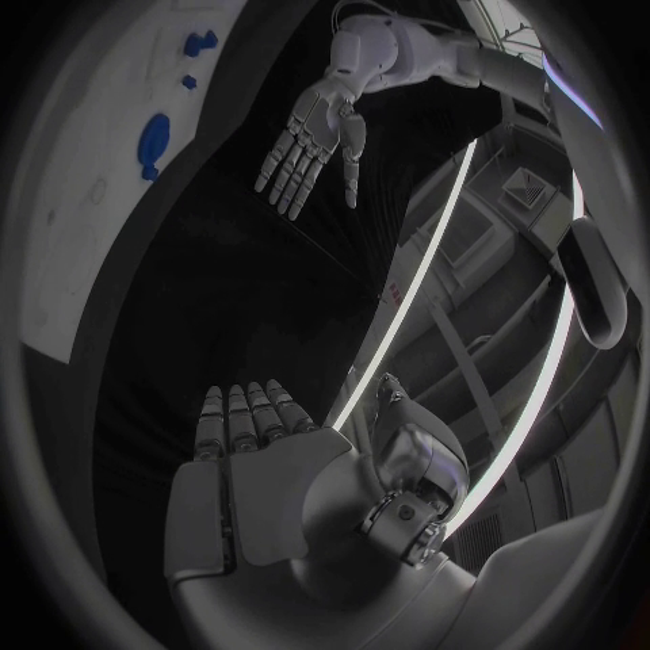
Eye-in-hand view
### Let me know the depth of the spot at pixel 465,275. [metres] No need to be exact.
2.0 m

